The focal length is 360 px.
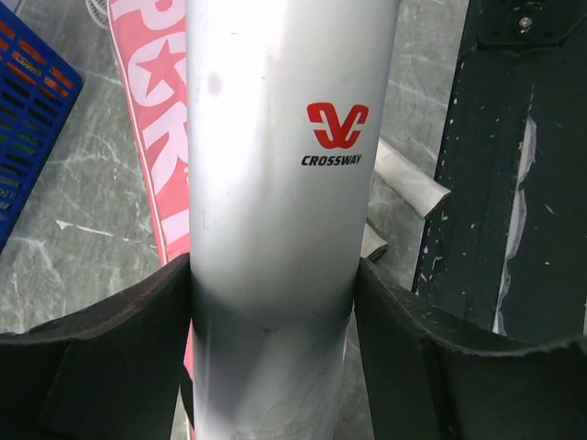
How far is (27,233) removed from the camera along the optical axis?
1.510 ft

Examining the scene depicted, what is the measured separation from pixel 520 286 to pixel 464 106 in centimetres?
16.4

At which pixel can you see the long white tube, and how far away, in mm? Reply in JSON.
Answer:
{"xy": [285, 183], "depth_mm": 98}

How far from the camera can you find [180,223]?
1.207 feet

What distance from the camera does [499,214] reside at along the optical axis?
0.951 feet

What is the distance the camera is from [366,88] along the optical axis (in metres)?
0.097

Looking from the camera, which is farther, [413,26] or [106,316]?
[413,26]

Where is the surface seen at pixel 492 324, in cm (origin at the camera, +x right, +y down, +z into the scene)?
(15.3, 7.8, 27.1)

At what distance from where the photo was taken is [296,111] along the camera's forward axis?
92 millimetres

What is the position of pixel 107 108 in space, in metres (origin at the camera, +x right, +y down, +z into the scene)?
(-0.245, -0.151, 0.473)

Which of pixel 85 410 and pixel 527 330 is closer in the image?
pixel 85 410

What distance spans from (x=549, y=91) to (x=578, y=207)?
4.11 inches

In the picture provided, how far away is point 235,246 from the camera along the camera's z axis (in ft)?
0.346

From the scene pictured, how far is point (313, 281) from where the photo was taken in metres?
0.111

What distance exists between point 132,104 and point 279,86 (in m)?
0.395

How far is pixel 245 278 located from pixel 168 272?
0.095ft

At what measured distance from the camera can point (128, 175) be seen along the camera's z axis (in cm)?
43.1
